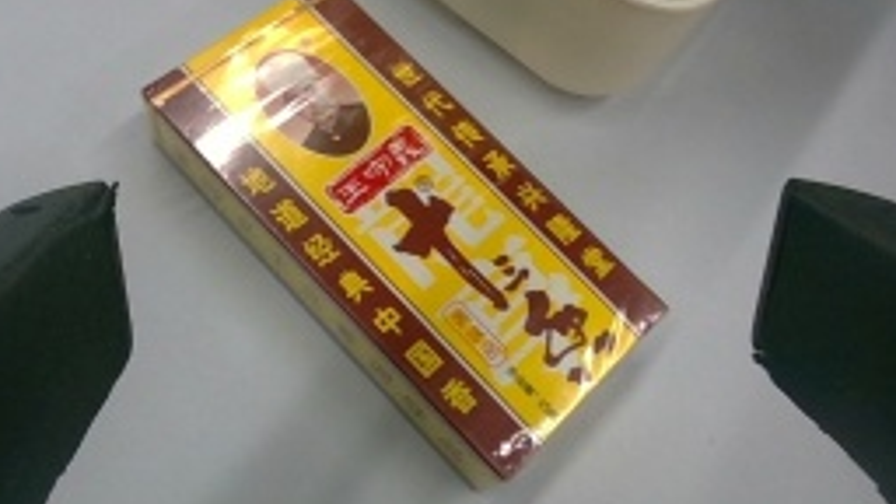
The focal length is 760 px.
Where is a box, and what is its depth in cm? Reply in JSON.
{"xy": [453, 274], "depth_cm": 17.1}
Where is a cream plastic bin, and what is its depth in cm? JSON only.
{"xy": [589, 5], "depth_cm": 18.3}
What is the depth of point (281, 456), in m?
0.172
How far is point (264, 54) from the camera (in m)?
0.185
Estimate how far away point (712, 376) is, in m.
0.199
